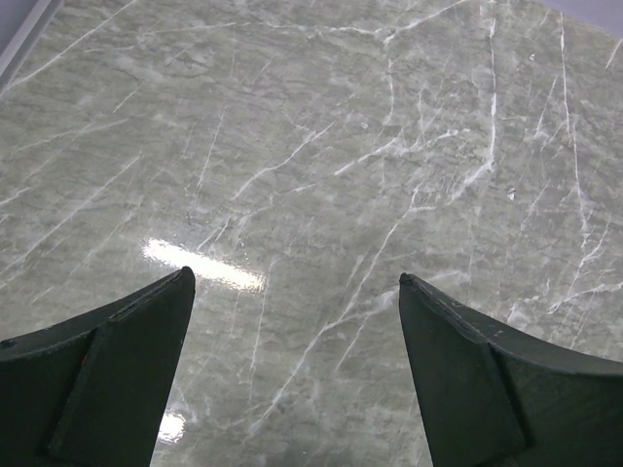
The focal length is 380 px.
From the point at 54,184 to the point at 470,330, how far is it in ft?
1.18

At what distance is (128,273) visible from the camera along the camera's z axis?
32.1cm

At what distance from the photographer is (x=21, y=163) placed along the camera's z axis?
32.8cm

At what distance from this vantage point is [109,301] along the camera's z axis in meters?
0.31

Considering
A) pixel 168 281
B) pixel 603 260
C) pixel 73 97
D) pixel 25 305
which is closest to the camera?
pixel 168 281

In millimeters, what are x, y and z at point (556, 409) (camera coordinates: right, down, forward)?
(36, 25, 55)

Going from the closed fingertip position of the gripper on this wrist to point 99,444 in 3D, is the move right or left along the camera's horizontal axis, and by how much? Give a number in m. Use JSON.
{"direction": "left", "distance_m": 0.042}

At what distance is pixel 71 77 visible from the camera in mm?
355

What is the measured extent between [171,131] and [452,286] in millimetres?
308

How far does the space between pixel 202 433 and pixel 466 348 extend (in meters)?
0.28

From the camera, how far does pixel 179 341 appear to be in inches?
5.31

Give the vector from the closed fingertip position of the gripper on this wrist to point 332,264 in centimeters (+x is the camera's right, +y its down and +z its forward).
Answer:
(2.7, 0.8, 20.6)

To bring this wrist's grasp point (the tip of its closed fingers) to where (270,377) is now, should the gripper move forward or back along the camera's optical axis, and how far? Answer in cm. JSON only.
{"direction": "forward", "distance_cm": 17.1}

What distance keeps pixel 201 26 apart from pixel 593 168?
470 millimetres

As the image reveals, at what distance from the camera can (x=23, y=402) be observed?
6.3cm

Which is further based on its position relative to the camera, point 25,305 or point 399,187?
point 399,187

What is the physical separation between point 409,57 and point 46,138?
381 millimetres

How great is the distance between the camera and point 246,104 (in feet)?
1.25

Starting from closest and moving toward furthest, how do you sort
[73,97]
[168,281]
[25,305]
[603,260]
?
[168,281] → [25,305] → [73,97] → [603,260]

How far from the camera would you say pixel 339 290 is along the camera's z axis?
0.35 metres

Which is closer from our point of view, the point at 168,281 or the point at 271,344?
the point at 168,281

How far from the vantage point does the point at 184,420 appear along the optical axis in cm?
30.1

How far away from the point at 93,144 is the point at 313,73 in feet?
0.75

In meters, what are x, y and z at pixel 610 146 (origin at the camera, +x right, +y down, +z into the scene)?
(0.363, -0.108, 0.455)

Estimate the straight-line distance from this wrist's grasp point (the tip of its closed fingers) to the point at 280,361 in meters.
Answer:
0.20

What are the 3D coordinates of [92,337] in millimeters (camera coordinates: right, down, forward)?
(-48, 22, 83)
